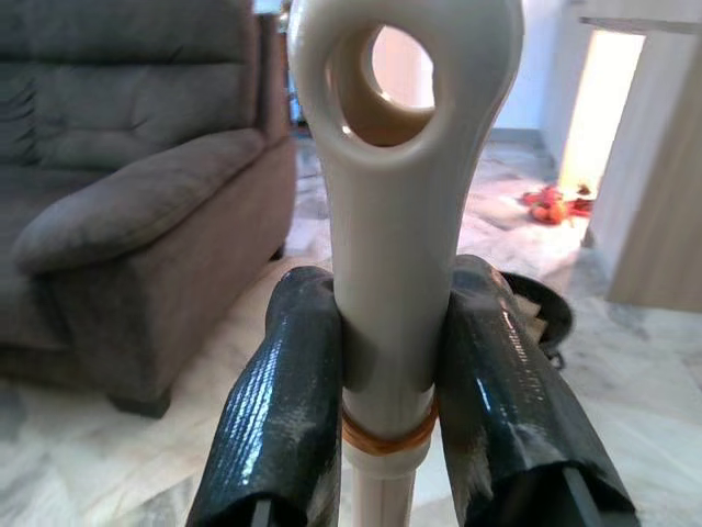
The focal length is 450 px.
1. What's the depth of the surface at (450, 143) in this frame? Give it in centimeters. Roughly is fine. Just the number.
6
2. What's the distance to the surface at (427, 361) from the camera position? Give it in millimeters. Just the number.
85
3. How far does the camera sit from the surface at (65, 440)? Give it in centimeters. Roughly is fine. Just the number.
100
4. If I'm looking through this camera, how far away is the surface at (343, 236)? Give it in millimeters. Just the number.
72
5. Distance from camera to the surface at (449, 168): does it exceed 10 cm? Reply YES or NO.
NO
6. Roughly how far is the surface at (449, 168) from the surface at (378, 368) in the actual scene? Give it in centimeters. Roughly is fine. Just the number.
4
